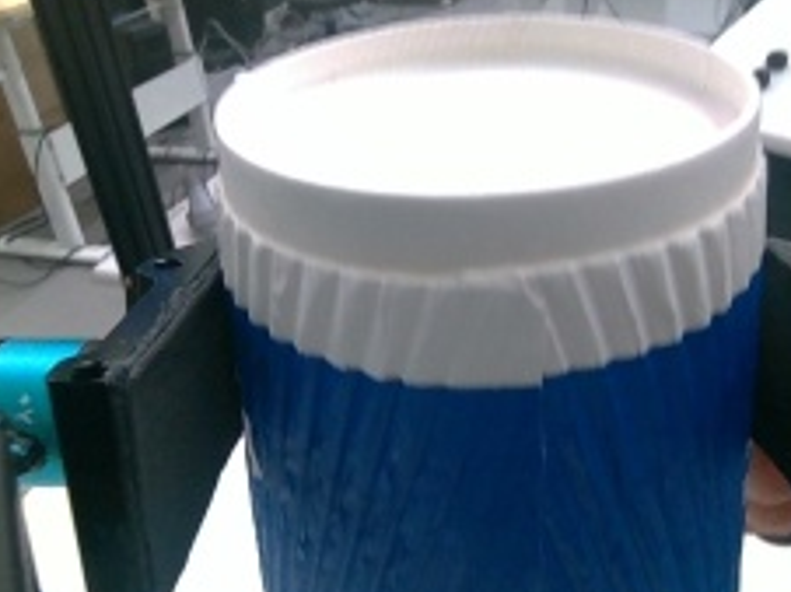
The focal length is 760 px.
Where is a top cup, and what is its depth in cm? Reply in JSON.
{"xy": [488, 369], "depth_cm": 6.7}
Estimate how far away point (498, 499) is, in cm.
7.2
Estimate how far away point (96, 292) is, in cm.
203.1
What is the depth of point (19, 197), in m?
2.434
